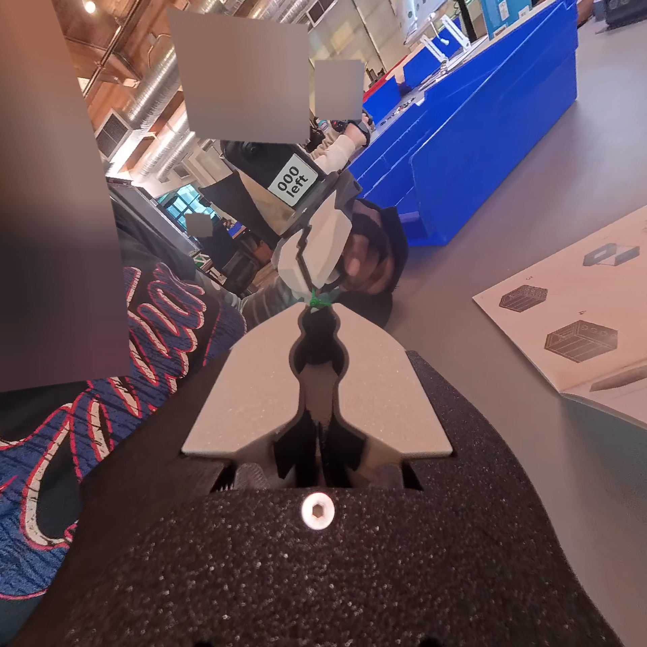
Seen from the camera, the spot at pixel x=223, y=220 lies at a depth of 400.1 cm.
The spot at pixel x=572, y=87 appears at a camera distance of 32.2 cm.
Of the pair the spot at pixel x=551, y=260 and the spot at pixel x=421, y=133, the one farther out is the spot at pixel x=421, y=133.
A straight line from the spot at pixel x=551, y=260 to the spot at pixel x=572, y=87 would be 29.3 cm long.
